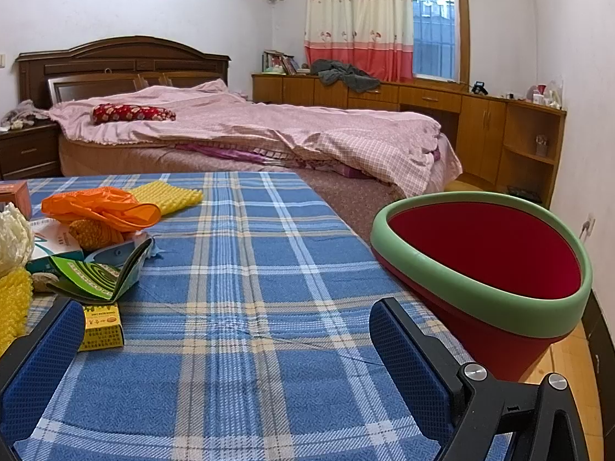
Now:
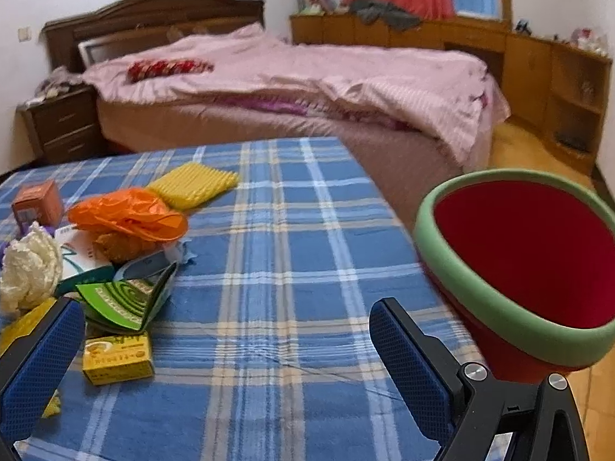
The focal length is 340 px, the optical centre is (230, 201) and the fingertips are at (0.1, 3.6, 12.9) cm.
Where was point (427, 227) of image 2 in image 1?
[383, 230]
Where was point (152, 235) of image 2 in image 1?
[125, 222]
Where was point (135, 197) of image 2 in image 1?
[109, 192]
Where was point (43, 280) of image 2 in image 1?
[14, 253]
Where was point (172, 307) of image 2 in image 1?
[141, 291]
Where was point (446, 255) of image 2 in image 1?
[404, 249]
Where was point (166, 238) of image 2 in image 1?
[138, 226]
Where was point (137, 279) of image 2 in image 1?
[107, 265]
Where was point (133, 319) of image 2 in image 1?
[104, 291]
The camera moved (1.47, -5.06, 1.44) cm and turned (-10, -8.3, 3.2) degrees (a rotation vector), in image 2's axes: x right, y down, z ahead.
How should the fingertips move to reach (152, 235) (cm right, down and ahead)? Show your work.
Same point in image 1: (125, 222)
Lens distortion: small
Corrected for the turn = (125, 222) rotated by (10, 8.3, -3.2) degrees = (176, 167)
Disparity in y = 167 − 235 = -68 px
Pixels from centre = 167 − 201 = -34 px
Depth = (focal length × move down − pixels from centre × move ahead) ÷ disparity = (340 × (-5.06) − (-34) × 1.44) ÷ (-68) = (-1720.4 − (-48.96)) ÷ (-68) = -1671.44 ÷ (-68) = 24.6 cm
Right of the camera ≈ -5.8 cm
Down from the camera ≈ 2.5 cm
Offset = (right, down, depth) − fingertips = (-5.8, 2.5, 24.6) − (0.1, 3.6, 12.9) = (-5.9, -1.1, 11.7) cm
Between the fingers? no
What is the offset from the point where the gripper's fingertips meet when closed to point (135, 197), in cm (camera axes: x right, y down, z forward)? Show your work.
Same point in image 1: (109, 192)
Lens distortion: small
Corrected for the turn = (109, 192) rotated by (10, 8.3, -3.2) degrees = (159, 139)
Disparity in y = 139 − 197 = -58 px
Pixels from centre = 139 − 201 = -62 px
Depth = (focal length × move down − pixels from centre × move ahead) ÷ disparity = (340 × (-5.06) − (-62) × 1.44) ÷ (-58) = (-1720.4 − (-89.28)) ÷ (-58) = -1631.12 ÷ (-58) = 28.1 cm
Right of the camera ≈ -8.1 cm
Down from the camera ≈ -0.4 cm
Offset = (right, down, depth) − fingertips = (-8.1, -0.4, 28.1) − (0.1, 3.6, 12.9) = (-8.2, -4.0, 15.2) cm
Between the fingers? no
